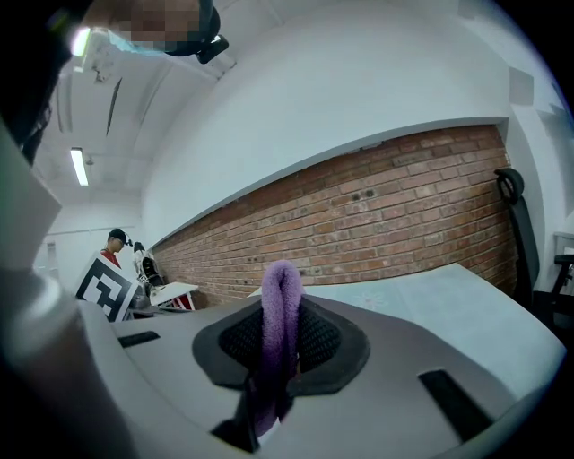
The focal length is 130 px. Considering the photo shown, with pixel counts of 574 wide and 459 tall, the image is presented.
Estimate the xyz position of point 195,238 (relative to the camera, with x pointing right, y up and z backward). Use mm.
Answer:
(-993, -122, -1324)

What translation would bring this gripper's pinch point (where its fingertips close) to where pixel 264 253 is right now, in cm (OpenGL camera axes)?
(-13.9, -12.5, -78.9)

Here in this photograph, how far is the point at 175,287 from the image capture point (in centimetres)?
125.3

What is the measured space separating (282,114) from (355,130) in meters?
0.399

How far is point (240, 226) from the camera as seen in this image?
0.978 metres

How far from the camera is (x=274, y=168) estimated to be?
65.5cm

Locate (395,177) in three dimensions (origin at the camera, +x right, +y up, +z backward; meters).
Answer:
(0.524, 0.233, -0.521)

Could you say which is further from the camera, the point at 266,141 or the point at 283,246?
the point at 283,246

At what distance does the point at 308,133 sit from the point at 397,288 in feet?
2.624

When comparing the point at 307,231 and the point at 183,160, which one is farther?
the point at 183,160

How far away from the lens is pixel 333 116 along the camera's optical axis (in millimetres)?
499

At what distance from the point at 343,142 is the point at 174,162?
178.0 cm

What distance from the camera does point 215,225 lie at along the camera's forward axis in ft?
3.678

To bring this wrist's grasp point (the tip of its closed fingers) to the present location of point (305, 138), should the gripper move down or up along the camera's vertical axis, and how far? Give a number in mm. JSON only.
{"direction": "up", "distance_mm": 469}

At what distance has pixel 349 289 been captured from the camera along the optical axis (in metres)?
0.595

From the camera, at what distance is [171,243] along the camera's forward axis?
1.725 m

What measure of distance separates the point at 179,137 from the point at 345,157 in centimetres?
181.2

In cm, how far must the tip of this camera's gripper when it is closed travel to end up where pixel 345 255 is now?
64.3

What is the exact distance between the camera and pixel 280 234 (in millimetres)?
828

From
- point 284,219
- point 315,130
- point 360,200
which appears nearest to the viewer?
point 315,130

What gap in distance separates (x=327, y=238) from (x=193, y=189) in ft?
3.799

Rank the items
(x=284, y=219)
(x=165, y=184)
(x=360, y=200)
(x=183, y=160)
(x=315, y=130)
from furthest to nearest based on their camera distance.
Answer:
(x=165, y=184) → (x=183, y=160) → (x=284, y=219) → (x=360, y=200) → (x=315, y=130)

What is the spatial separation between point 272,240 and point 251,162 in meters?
0.487

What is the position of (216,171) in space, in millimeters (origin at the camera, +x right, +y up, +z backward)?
(-494, 394, -869)

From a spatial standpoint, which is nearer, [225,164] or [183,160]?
[225,164]

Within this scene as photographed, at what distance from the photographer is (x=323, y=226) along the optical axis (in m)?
0.705

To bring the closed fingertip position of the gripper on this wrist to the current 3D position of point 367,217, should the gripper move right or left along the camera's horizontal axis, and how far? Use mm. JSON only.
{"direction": "right", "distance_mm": 402}
